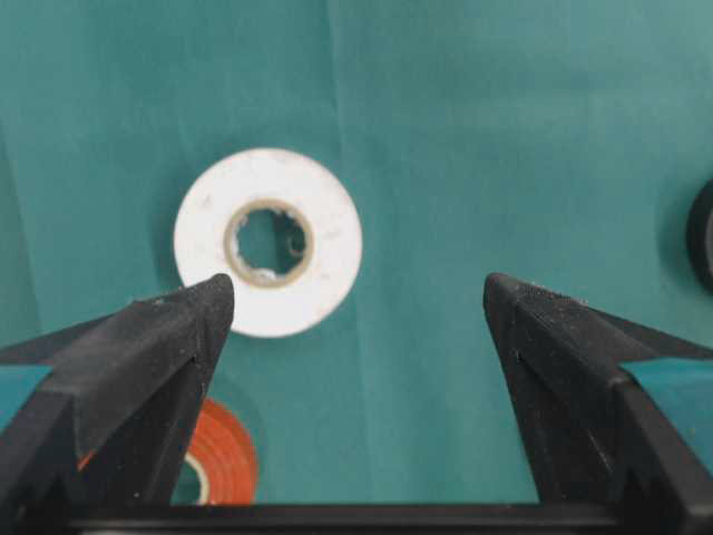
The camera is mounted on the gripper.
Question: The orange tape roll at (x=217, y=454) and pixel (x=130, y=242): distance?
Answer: 3.9 inches

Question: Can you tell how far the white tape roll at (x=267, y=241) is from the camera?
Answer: 12.2 inches

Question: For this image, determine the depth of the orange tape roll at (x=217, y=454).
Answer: 11.8 inches

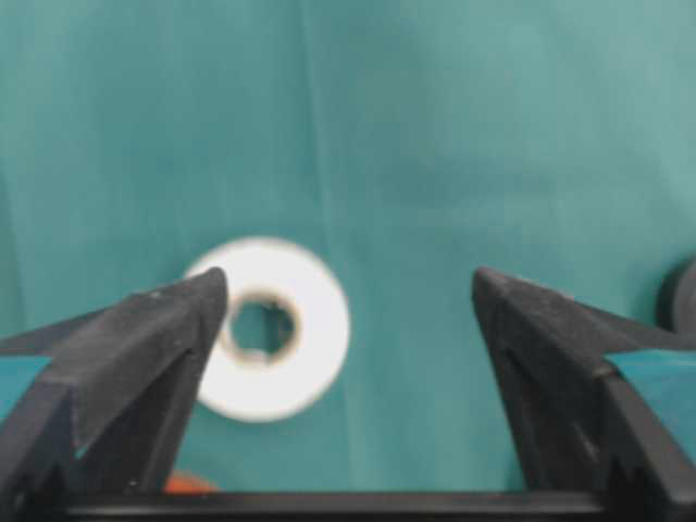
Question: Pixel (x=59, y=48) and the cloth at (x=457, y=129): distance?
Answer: 7.8 inches

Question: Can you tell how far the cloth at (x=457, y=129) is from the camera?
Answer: 13.2 inches

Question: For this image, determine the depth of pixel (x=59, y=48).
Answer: 13.1 inches

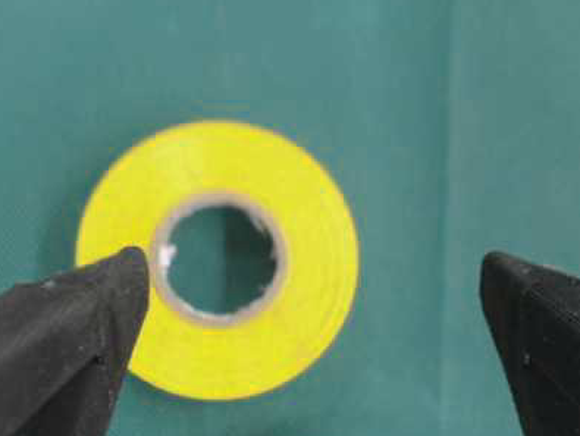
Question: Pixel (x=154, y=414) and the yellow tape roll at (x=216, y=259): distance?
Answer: 1.9 inches

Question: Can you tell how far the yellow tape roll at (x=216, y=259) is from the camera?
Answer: 10.6 inches

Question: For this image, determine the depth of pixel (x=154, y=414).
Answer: 10.4 inches

